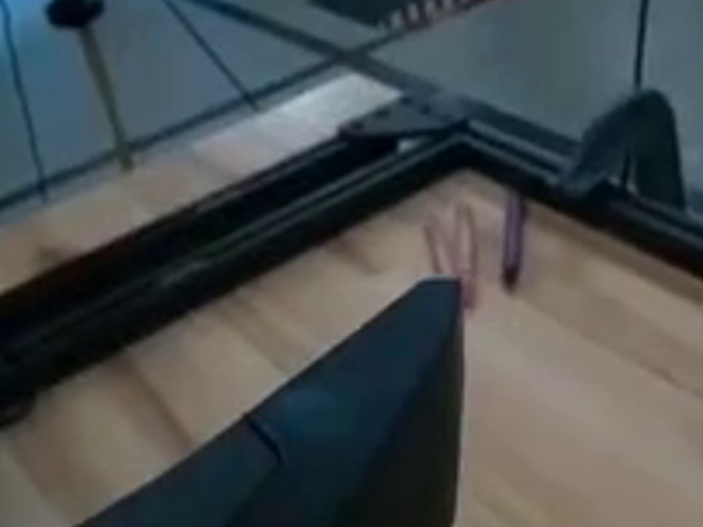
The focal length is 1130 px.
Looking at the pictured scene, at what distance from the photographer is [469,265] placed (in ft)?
1.967

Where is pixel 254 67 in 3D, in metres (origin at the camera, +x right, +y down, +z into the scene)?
(-0.248, -0.522, 3.026)

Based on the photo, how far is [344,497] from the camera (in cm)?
6.7

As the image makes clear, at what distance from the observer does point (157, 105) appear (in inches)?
116.27

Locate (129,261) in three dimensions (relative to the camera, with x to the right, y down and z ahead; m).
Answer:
(-0.118, -0.003, 0.651)

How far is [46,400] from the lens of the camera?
1.908ft

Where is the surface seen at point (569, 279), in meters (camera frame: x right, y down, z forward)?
(0.112, 0.008, 0.573)

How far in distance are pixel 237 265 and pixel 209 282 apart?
1.7 centimetres

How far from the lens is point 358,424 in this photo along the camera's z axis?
0.076 metres

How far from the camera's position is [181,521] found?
65 millimetres

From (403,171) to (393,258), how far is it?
7.1 centimetres

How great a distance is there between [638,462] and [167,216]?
12.76 inches

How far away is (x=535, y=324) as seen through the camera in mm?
549

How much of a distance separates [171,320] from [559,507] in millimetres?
250

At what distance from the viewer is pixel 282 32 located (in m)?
3.208

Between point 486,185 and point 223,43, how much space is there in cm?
264.1

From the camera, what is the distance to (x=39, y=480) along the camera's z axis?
534 mm

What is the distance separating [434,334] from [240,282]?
0.545 m
